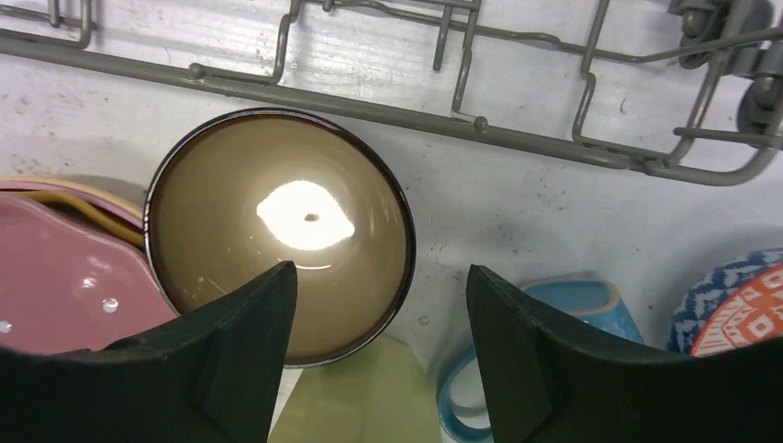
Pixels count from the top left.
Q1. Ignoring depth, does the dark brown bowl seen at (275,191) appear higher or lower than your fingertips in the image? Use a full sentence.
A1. The dark brown bowl seen at (275,191) is higher in the image.

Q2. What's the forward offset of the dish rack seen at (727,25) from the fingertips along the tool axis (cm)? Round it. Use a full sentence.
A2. The remaining forward travel before the fingers are even with the dish rack seen at (727,25) is 6 centimetres.

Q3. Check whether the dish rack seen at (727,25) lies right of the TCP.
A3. Yes.

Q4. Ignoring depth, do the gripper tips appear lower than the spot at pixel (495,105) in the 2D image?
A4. Yes.

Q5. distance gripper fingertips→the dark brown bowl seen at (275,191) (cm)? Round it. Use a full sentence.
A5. Measured from the fingertips, the dark brown bowl seen at (275,191) is 9 centimetres away.

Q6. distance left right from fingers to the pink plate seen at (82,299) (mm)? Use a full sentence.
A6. The horizontal offset in the image from the tool tip to the pink plate seen at (82,299) is 139 millimetres left.

